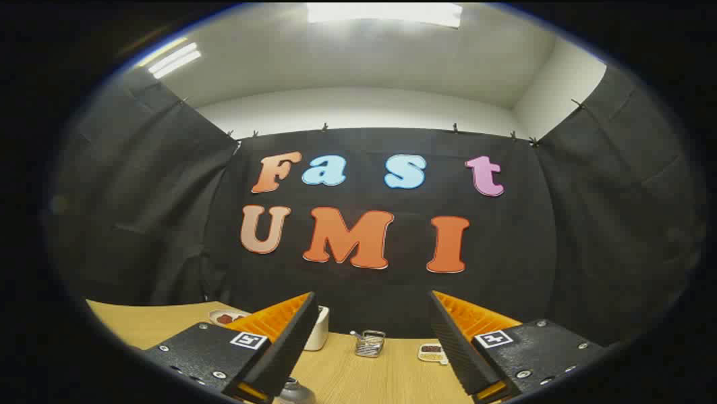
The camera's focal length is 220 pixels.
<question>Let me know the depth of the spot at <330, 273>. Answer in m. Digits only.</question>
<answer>0.881</answer>
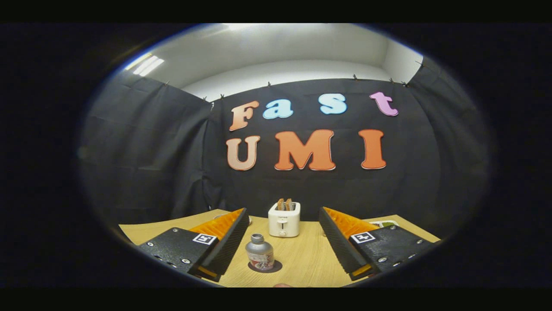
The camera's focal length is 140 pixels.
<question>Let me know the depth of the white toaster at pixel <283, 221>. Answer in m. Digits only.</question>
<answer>0.508</answer>
